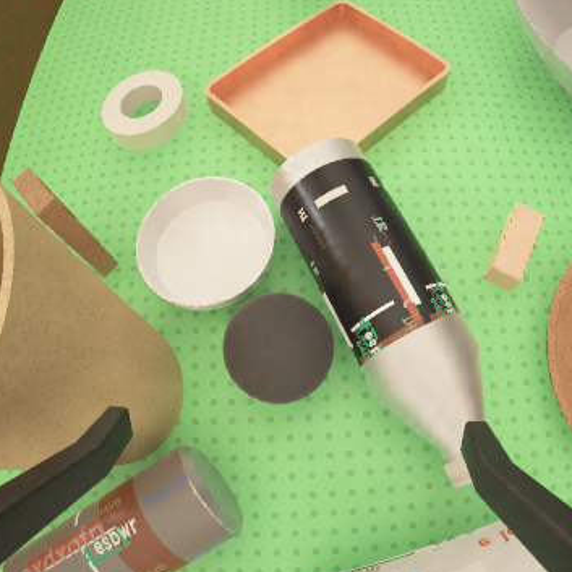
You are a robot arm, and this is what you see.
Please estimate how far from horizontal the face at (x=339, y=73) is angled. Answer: about 0°
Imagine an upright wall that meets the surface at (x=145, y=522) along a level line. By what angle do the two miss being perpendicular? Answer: about 2°
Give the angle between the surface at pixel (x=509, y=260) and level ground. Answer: about 0°
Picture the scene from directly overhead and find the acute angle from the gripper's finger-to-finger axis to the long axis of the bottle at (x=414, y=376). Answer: about 62°
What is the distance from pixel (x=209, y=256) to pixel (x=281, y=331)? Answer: about 9.2 cm
